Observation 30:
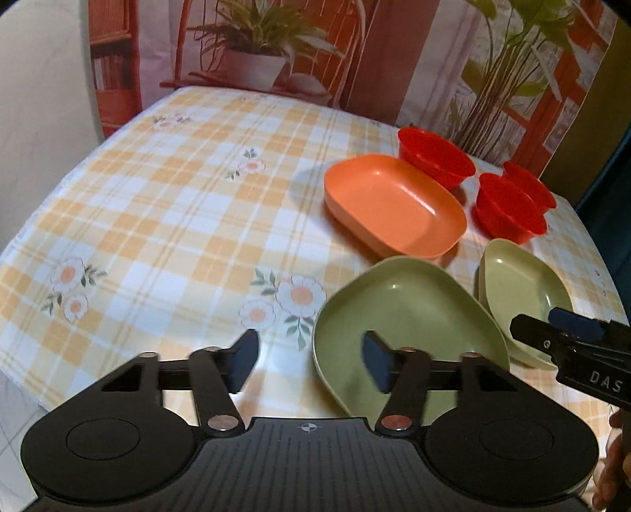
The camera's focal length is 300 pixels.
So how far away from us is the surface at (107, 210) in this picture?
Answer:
26.0 cm
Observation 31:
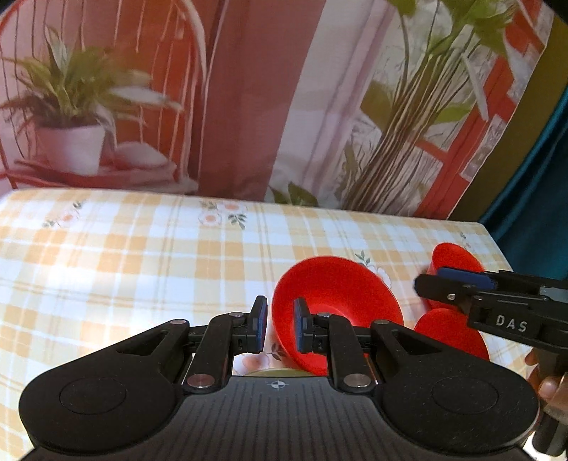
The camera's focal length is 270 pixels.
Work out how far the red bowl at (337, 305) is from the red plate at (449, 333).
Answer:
13.6 cm
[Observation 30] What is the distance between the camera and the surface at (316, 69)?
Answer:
53.1 cm
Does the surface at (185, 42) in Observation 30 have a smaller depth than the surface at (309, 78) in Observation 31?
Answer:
no
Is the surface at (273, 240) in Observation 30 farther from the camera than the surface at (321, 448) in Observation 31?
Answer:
yes
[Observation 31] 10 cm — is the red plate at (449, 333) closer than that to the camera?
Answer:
no
